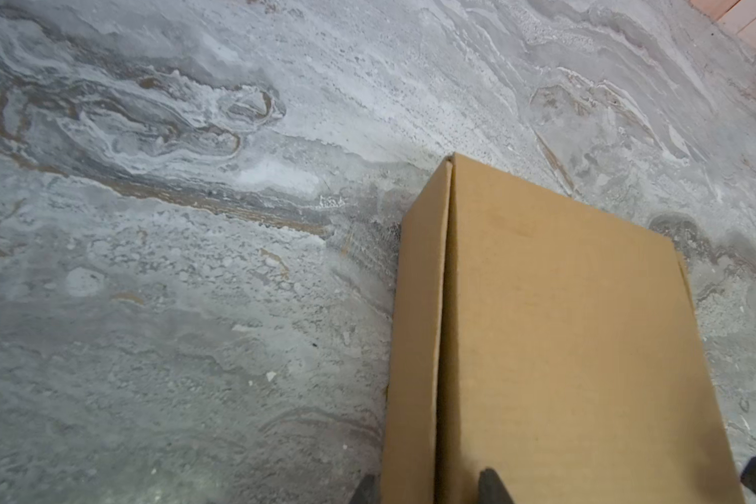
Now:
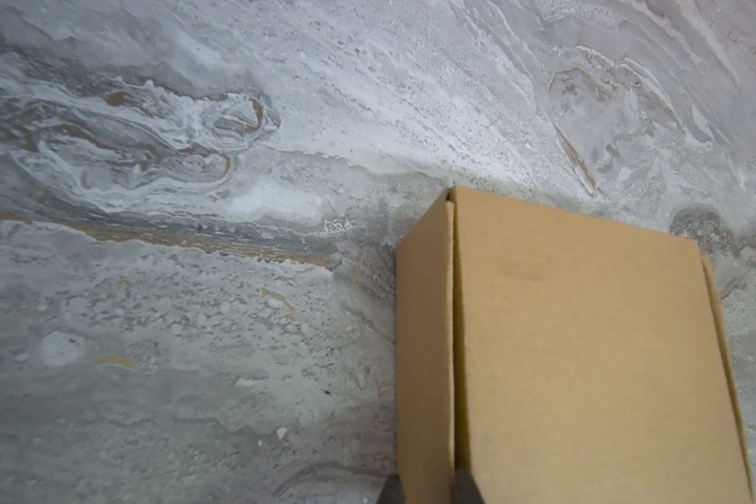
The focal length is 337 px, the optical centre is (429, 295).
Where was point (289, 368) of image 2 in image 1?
[281, 320]
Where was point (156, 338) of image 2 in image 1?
[165, 281]
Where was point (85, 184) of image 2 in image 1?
[115, 149]
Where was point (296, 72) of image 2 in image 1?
[302, 72]
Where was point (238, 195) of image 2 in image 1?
[245, 168]
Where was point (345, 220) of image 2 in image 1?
[339, 198]
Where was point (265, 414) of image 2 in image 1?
[256, 358]
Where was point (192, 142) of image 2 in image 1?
[208, 122]
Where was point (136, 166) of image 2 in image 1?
[159, 138]
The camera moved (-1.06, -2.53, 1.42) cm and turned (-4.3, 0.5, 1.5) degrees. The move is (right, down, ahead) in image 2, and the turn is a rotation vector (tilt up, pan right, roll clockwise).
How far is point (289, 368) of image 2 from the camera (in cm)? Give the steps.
Same point in image 1: (281, 320)
Lens distortion: small
With the camera's turn undone = (281, 320) rotated by (4.3, -0.5, -1.5) degrees = (278, 299)
Shift in y = 299 - 368 = -69 px
Pixels from centre = 299 - 295 = 4 px
Depth = (focal length * move down - pixels from centre * move ahead) / shift = (337 * (-2.53) - 4 * 1.42) / (-69) = (-852.61 - 5.68) / (-69) = -858.29 / (-69) = 12.4 cm
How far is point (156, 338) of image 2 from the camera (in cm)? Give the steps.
Same point in image 1: (165, 281)
Lens distortion: small
With the camera's turn undone = (165, 281) rotated by (4.3, -0.5, -1.5) degrees = (158, 262)
Shift in y = 262 - 338 = -76 px
Pixels from centre = 262 - 295 = -33 px
Depth = (focal length * move down - pixels from centre * move ahead) / shift = (337 * (-2.53) - (-33) * 1.42) / (-76) = (-852.61 - (-46.86)) / (-76) = -805.75 / (-76) = 10.6 cm
